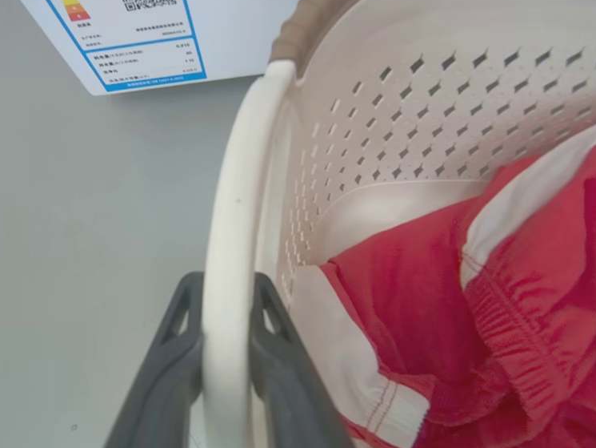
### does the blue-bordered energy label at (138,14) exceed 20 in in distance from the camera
no

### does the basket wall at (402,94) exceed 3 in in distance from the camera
yes

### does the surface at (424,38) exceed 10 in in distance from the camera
no

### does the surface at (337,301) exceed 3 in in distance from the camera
yes

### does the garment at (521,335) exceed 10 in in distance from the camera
no

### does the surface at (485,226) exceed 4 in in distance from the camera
yes

